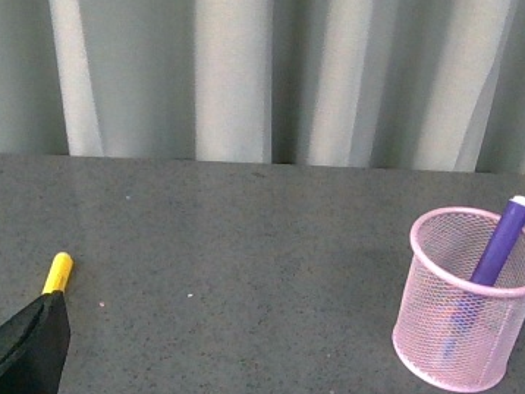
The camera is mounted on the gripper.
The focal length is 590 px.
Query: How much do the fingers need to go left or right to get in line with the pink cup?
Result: 126 mm right
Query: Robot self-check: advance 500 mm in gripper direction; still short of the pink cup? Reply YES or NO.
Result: NO
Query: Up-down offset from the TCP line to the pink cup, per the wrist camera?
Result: 195 mm down
